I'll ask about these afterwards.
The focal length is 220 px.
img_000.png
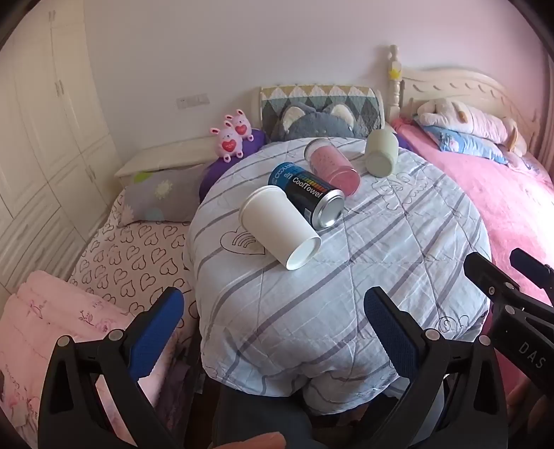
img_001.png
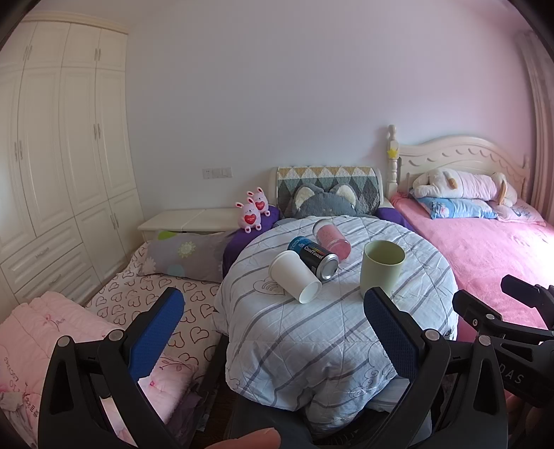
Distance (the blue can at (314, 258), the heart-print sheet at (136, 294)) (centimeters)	113
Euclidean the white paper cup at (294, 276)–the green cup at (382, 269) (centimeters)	16
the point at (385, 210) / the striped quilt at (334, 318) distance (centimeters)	104
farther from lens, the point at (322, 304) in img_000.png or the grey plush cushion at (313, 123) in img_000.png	grey plush cushion at (313, 123) in img_000.png
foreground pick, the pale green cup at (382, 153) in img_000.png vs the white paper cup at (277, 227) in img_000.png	white paper cup
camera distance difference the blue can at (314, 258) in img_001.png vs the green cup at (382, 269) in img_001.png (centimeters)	12
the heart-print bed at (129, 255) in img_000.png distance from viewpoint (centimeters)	90
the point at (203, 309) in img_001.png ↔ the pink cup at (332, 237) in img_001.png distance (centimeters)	75
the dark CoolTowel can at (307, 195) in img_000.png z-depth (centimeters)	29
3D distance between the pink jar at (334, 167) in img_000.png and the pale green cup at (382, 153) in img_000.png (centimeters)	13
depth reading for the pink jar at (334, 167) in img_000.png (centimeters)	32
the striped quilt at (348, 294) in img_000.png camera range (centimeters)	23
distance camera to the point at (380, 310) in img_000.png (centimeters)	9
